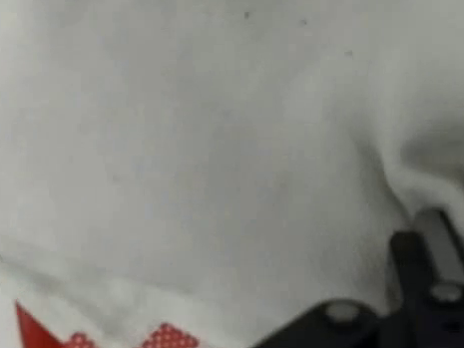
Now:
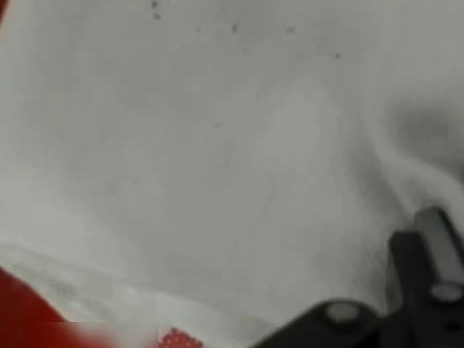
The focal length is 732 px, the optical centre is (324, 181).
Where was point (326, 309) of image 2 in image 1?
on the gripper
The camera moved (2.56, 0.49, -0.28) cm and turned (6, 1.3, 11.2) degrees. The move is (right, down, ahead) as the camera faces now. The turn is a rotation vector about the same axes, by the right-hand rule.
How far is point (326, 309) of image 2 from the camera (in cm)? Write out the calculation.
In image 1: it moves with the camera, so can't triangulate
Depth by eye ≈ 12.0 cm
